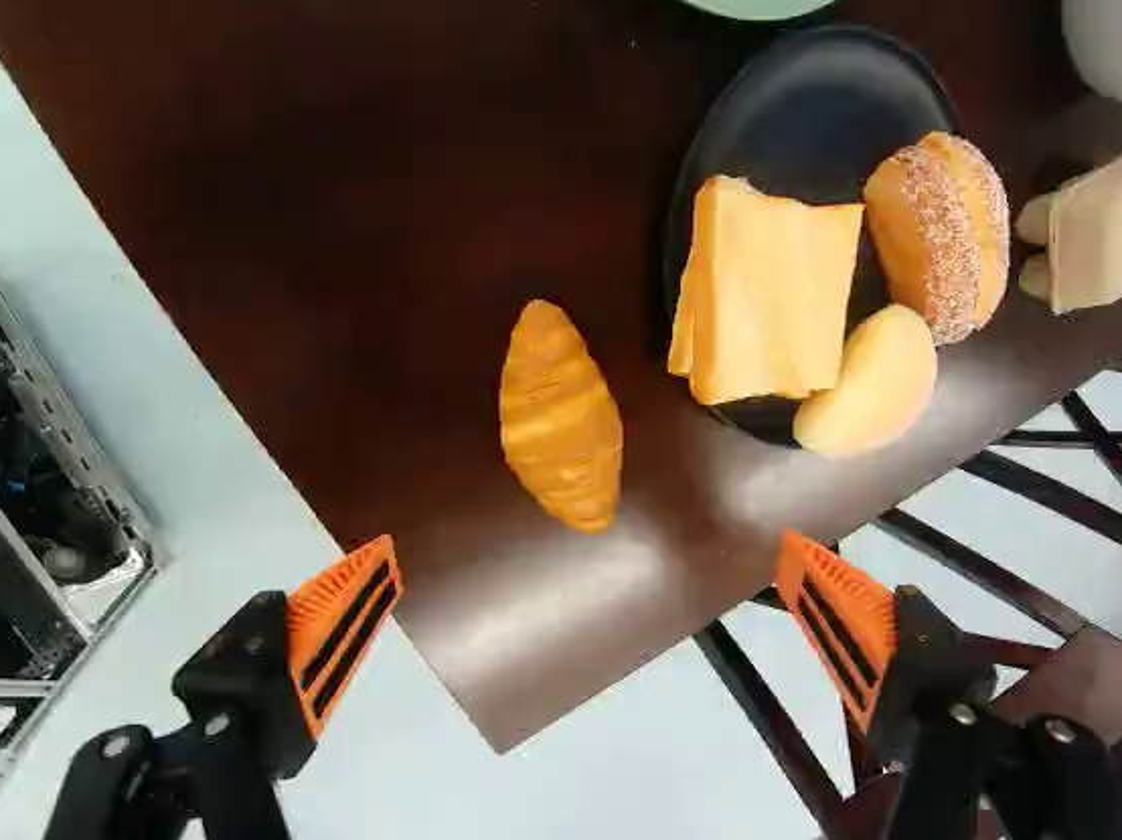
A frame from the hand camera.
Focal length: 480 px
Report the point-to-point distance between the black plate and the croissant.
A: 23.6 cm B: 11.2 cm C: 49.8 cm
A
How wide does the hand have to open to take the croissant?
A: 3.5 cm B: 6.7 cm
B
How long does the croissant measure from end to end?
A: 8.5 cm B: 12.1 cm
B
